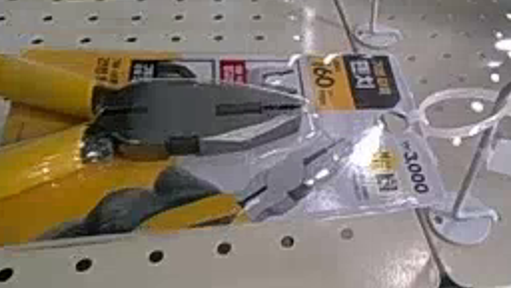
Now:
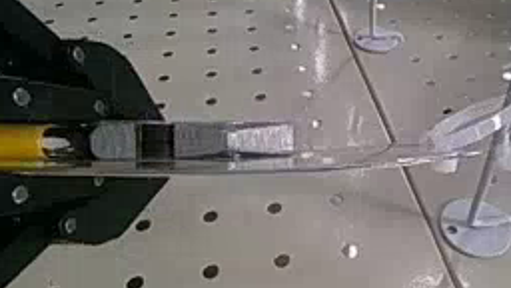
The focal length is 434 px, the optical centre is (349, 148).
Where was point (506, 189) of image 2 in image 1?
[488, 183]
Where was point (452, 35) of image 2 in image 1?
[446, 33]
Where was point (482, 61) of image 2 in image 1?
[472, 61]
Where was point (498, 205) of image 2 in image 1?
[480, 198]
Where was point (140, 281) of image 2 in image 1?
[161, 254]
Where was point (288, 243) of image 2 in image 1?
[292, 225]
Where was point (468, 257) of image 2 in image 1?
[450, 244]
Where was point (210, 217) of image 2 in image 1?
hidden
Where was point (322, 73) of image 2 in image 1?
hidden
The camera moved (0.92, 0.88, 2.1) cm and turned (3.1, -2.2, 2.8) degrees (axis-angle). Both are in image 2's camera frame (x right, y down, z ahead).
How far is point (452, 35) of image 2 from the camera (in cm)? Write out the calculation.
In image 1: (446, 33)
Lens distortion: small
With the camera's turn undone = (446, 33) rotated by (-3.1, 2.2, -2.8) degrees = (457, 52)
Disparity in y = 52 - 35 = 17 px
Pixels from centre = 52 - 148 = -96 px
Depth = (focal length · move down - pixels from centre · move ahead) / disparity = (434 · 0.88 - (-96) · 2.1) / 17 = (381.92 - (-201.6)) / 17 = 583.52 / 17 = 34.3 cm
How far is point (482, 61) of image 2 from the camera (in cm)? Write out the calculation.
In image 1: (472, 61)
Lens distortion: small
With the camera's turn undone = (472, 61) rotated by (-3.1, 2.2, -2.8) degrees = (485, 78)
Disparity in y = 78 - 61 = 17 px
Pixels from centre = 78 - 148 = -70 px
Depth = (focal length · move down - pixels from centre · move ahead) / disparity = (434 · 0.88 - (-70) · 2.1) / 17 = (381.92 - (-147)) / 17 = 528.92 / 17 = 31.1 cm
